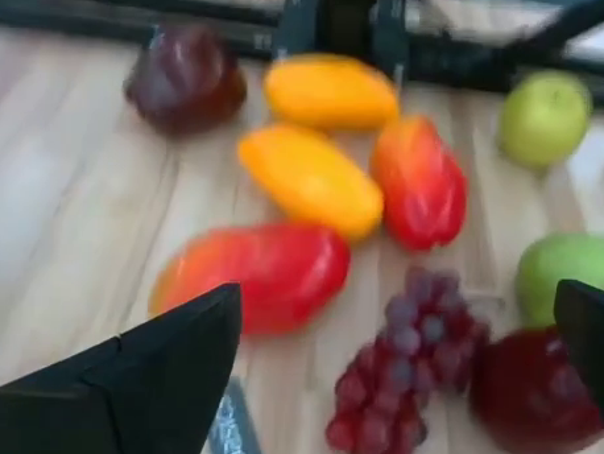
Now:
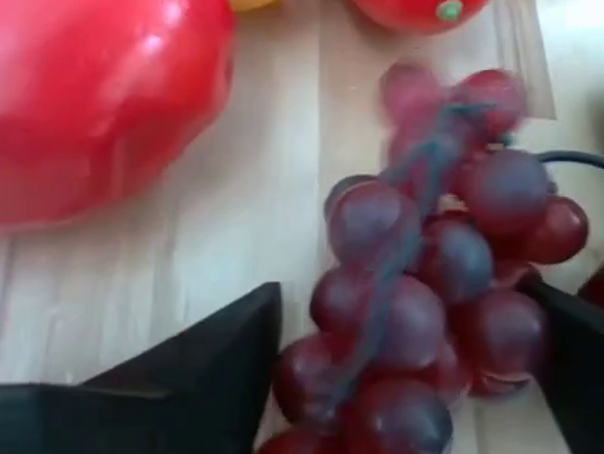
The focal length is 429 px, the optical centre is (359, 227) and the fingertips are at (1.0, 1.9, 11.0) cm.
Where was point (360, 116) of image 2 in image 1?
[396, 285]
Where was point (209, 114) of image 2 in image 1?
[336, 291]
